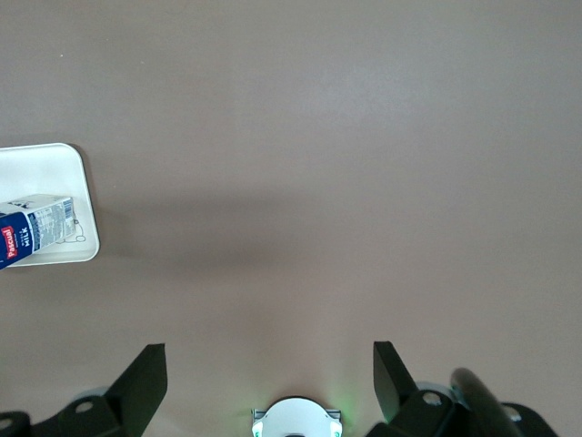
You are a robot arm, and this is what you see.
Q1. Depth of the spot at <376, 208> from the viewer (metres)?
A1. It's about 0.630 metres away.

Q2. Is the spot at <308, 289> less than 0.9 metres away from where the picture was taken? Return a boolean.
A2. true

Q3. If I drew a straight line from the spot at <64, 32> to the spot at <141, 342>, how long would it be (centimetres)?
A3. Roughly 57.9 centimetres in a straight line.

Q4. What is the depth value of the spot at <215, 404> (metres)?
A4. 0.736 metres from the camera.

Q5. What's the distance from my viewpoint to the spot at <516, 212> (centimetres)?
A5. I'd say 62.3 centimetres.

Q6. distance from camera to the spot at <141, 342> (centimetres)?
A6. Approximately 70.7 centimetres.

